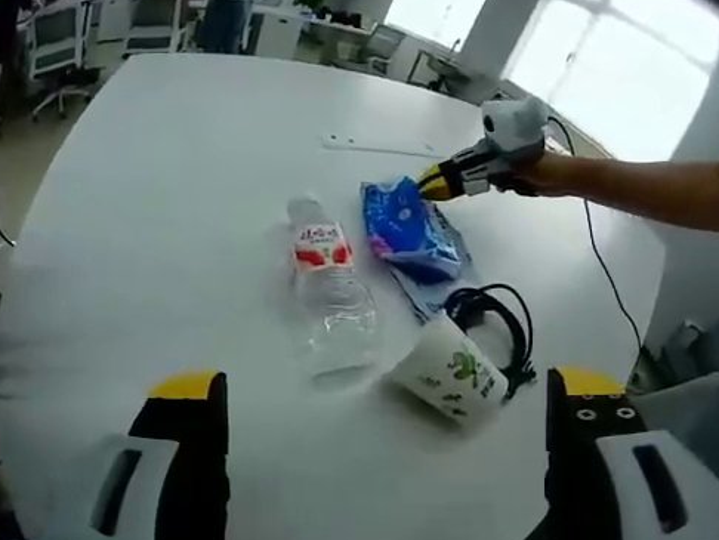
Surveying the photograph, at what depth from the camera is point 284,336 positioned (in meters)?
0.247

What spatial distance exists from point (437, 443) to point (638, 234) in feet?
4.576

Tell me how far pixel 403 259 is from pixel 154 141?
0.389 metres

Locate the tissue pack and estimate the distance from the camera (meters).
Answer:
(412,230), 0.346 meters

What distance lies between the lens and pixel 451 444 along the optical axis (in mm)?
220

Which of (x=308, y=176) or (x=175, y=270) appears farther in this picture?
(x=308, y=176)

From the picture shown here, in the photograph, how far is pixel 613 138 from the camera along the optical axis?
1.676 m

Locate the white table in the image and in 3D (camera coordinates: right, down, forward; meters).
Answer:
(173, 197), at (-0.213, -0.076, 0.303)

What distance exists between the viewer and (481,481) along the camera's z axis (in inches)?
7.86

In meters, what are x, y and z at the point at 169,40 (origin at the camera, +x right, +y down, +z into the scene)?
(-1.448, -1.584, 1.481)

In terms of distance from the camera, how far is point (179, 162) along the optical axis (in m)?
0.345

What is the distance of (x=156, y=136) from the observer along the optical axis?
363 millimetres

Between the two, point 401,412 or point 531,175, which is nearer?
point 401,412

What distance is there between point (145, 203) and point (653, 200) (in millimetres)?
601

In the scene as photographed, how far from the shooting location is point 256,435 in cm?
18.6

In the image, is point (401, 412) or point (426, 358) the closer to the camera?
point (426, 358)

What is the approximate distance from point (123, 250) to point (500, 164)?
0.436 meters

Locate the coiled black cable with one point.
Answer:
(496,318)

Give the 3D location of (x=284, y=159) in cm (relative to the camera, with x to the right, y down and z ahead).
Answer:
(-11.1, -15.8, 42.2)

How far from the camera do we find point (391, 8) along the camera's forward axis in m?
3.401
